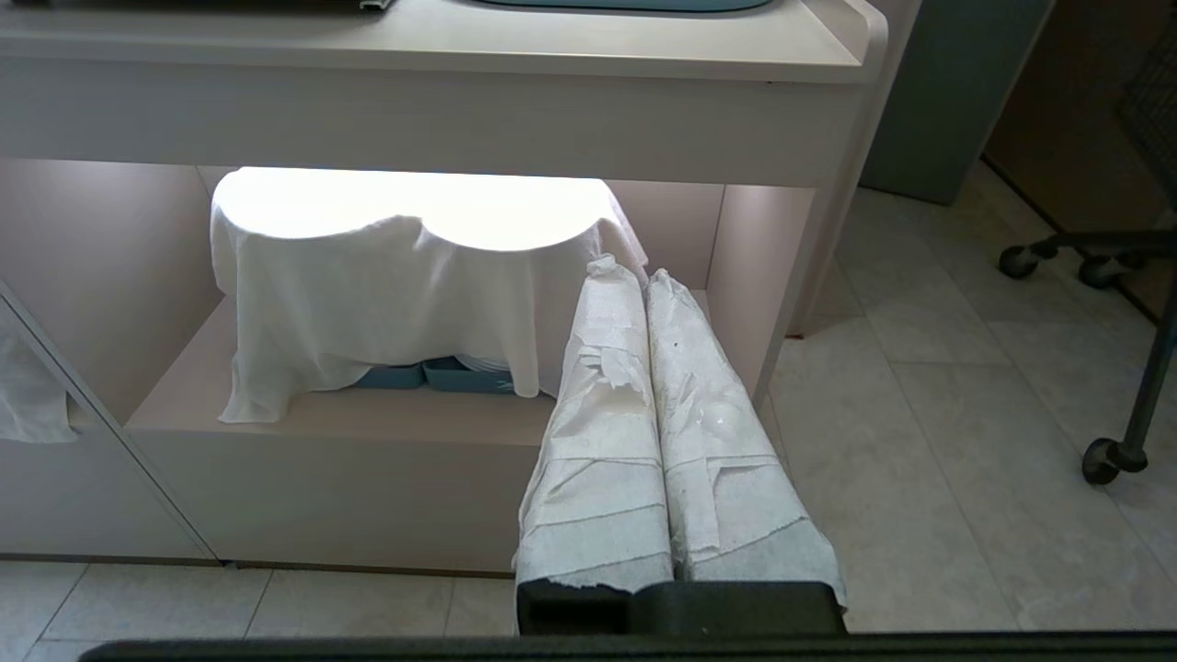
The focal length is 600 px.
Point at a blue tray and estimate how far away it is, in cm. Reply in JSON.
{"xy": [386, 375], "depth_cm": 85.9}
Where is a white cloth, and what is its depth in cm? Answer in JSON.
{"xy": [386, 268], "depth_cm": 75.4}
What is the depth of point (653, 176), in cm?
54.0
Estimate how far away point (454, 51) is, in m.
0.464
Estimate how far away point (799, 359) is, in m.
1.495
